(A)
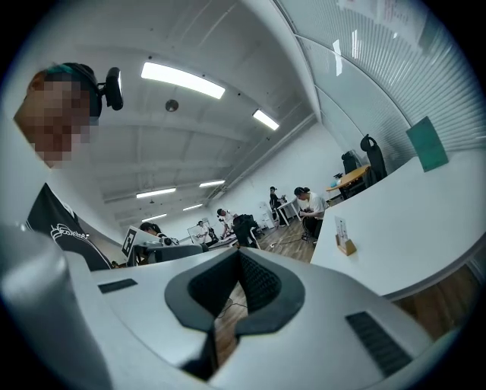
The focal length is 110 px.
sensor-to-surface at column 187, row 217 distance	6.4 m
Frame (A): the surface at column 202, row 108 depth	2.5 m
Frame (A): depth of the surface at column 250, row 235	2.7 m
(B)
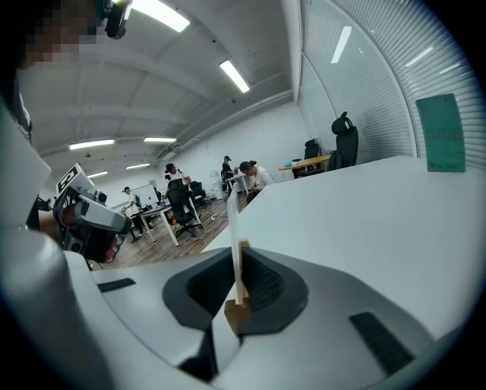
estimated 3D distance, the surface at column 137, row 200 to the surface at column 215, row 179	3.3 m
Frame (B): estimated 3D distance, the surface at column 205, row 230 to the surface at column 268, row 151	3.4 m
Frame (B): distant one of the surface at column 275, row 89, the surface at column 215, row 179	the surface at column 215, row 179
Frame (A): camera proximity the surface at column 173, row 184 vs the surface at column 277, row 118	the surface at column 277, row 118
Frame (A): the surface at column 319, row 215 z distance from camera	1.8 m
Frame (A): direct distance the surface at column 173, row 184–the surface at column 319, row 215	5.5 m
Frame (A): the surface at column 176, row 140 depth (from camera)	3.0 m
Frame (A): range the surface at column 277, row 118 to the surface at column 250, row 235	4.4 m
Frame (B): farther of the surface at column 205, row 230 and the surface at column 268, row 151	the surface at column 268, row 151
